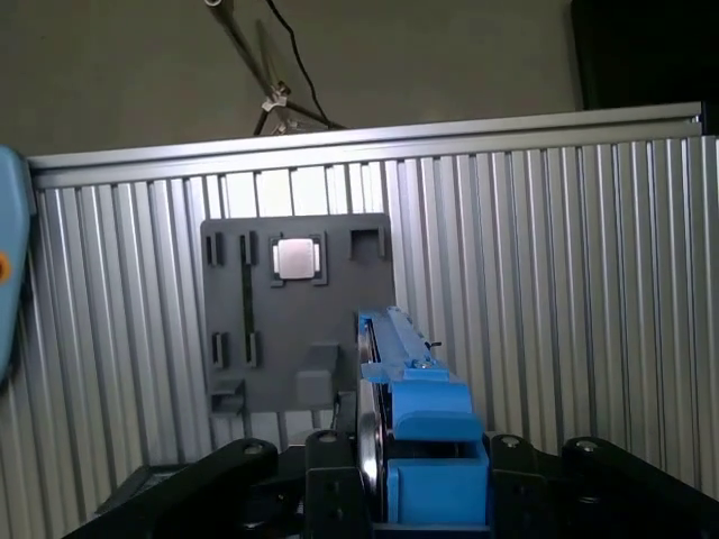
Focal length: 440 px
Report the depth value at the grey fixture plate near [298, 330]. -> ~19.1 in
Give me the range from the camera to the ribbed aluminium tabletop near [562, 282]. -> ~19.5 in
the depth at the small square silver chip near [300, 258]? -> ~18.4 in
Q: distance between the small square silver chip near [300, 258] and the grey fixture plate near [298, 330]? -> ~3.2 in
